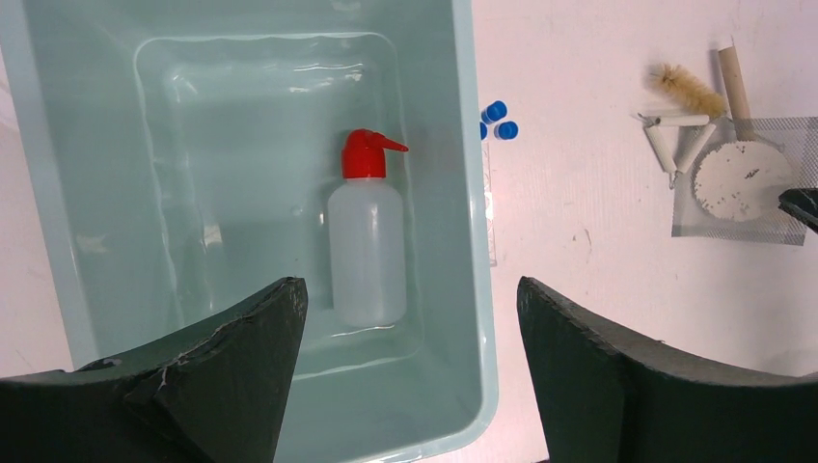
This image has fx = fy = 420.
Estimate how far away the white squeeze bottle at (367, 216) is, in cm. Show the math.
Physical span ≈ 15.1 cm
Edges: (367, 327), (368, 130)
Span in pixels = √((368 − 367)² + (327 − 130)²) = 197 px
Distance = focal length × physical span / span in pixels = 420 × 15.1 / 197 = 32.2 cm
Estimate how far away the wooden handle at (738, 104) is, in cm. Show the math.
Physical span ≈ 10.2 cm
Edges: (726, 49), (746, 140)
Span in pixels = √((746 − 726)² + (140 − 49)²) = 93 px
Distance = focal length × physical span / span in pixels = 420 × 10.2 / 93 = 46.1 cm
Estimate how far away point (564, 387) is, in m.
0.102
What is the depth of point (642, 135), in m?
0.427
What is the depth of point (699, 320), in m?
0.475
